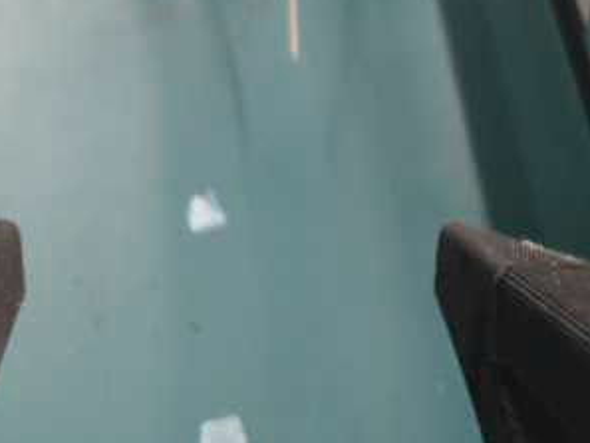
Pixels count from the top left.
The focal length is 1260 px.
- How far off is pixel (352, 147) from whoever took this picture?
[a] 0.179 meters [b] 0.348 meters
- [b]
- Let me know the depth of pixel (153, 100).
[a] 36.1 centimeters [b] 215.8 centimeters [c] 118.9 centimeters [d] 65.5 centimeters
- [a]
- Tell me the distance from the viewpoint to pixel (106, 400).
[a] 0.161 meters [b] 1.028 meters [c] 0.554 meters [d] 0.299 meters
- [d]
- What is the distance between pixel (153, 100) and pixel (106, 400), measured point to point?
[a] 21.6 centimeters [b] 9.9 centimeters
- [b]
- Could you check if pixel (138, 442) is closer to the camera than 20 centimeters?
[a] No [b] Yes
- [a]
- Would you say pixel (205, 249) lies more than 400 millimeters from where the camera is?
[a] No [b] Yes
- [a]
